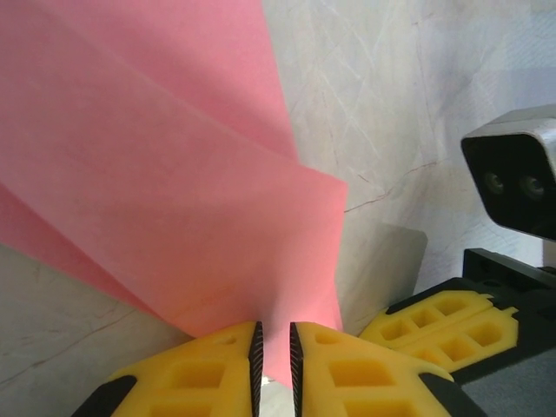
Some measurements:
Let me know the depth of pixel <339, 269>. (Unit: m) Number only. Answer: 0.117
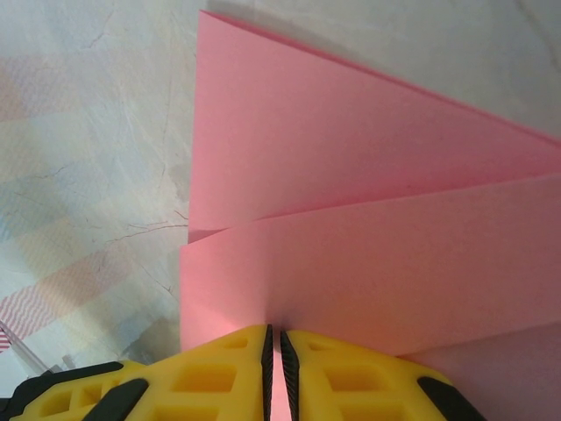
Let me know the depth of pixel <177, 259>. (Unit: m) Number only. Answer: 0.109
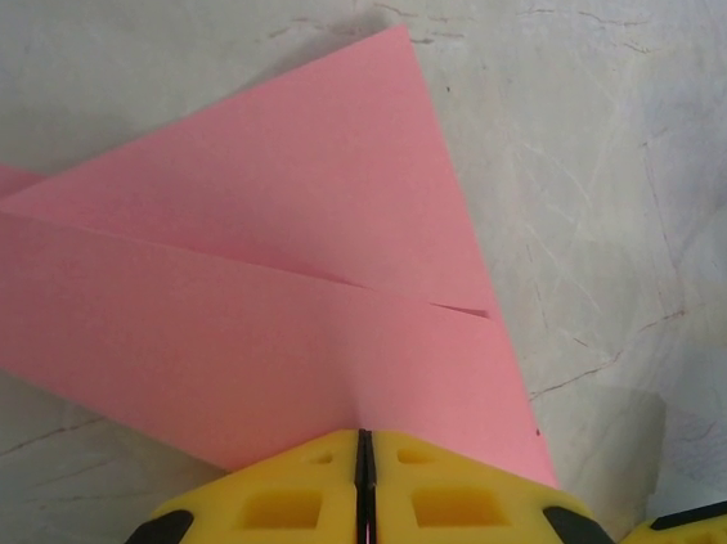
Let me know the depth of pixel <354, 140>. (Unit: m) Number only. Answer: 0.085
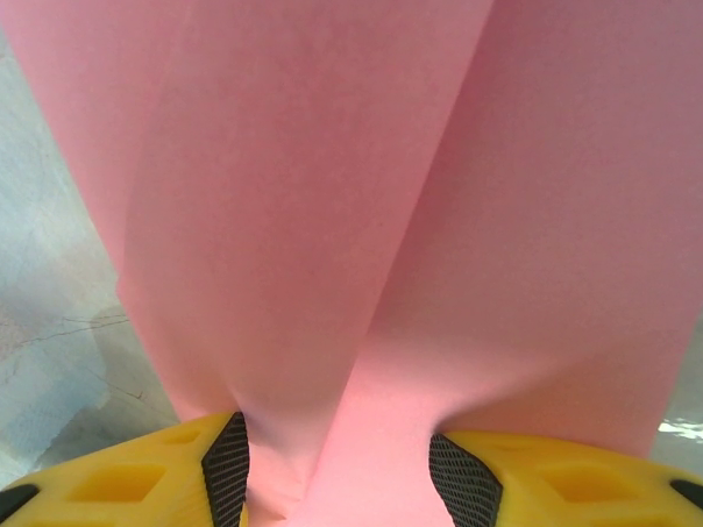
Let me know the depth of pixel <381, 270>. (Unit: m) Number only. Answer: 0.062
